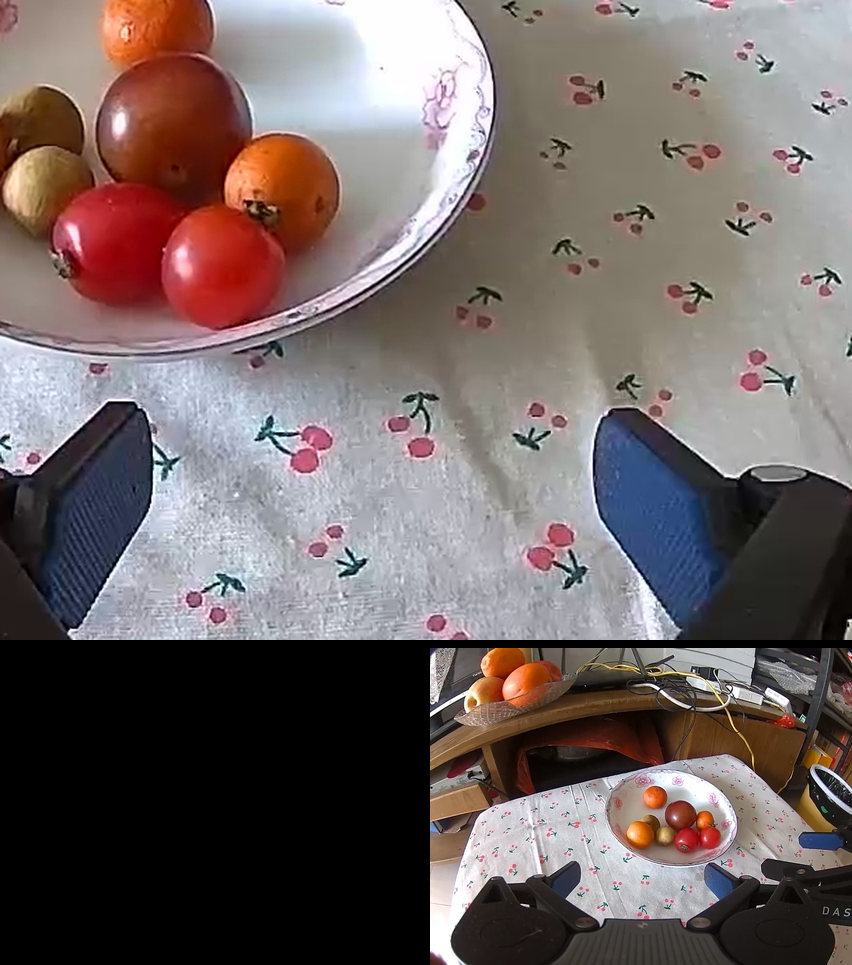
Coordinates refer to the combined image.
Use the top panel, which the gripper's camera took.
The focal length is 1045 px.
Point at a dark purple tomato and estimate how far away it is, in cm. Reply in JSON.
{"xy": [171, 124], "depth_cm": 26.1}
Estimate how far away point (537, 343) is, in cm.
26.1
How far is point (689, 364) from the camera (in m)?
0.255
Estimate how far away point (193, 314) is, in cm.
23.8
